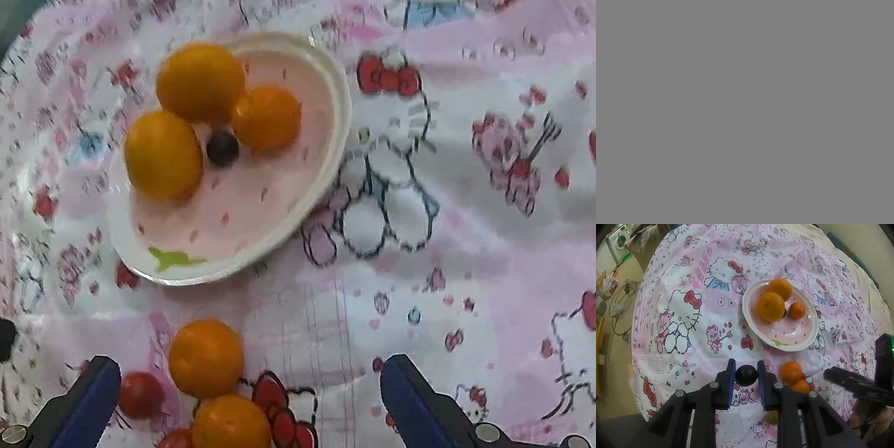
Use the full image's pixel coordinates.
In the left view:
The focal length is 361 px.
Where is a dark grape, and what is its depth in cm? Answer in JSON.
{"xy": [221, 147], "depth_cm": 23.7}
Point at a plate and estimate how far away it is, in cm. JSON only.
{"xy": [310, 201], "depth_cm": 17.5}
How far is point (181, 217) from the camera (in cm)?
25.5
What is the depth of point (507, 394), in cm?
11.9
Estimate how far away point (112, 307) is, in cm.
26.3
